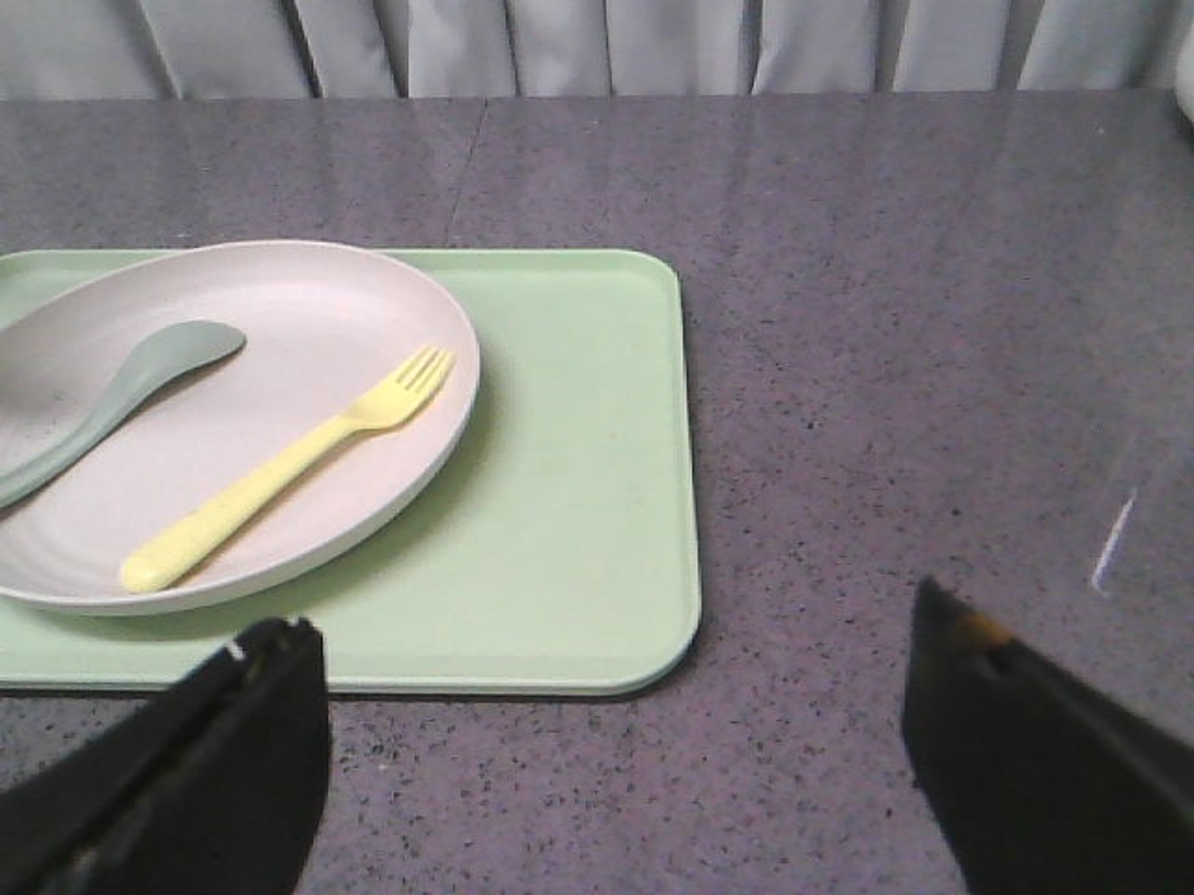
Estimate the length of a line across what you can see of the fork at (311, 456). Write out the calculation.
True size ~ 15.8 cm
Opposite edges: (128, 586), (454, 356)
Size in the image = sqrt((454 - 128)**2 + (586 - 356)**2) = 399 px
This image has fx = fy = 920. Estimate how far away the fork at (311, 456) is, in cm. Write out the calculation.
Distance = focal length * true size / size in the image = 920 * 15.8 / 399 = 36.4 cm
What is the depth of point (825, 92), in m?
0.669
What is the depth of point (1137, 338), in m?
0.440
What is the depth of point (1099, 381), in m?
0.417
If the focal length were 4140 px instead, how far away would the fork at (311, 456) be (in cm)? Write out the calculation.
Distance = focal length * true size / size in the image = 4140 * 15.8 / 399 = 163.9 cm
